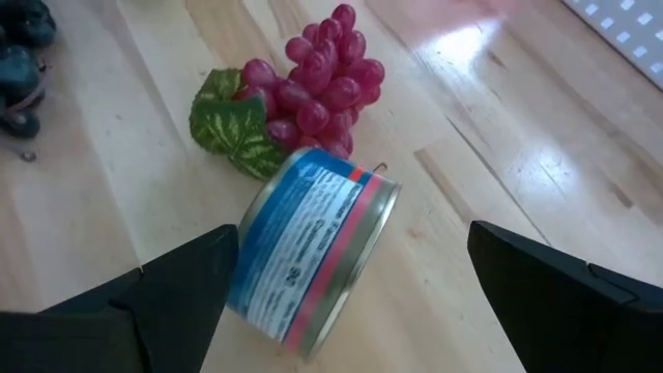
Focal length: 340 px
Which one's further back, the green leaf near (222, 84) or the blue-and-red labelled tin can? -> the green leaf
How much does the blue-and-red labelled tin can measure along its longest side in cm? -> 6.6 centimeters
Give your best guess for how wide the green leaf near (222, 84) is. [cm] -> 2.1 centimeters
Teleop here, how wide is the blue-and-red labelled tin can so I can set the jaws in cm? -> 4.2 centimeters
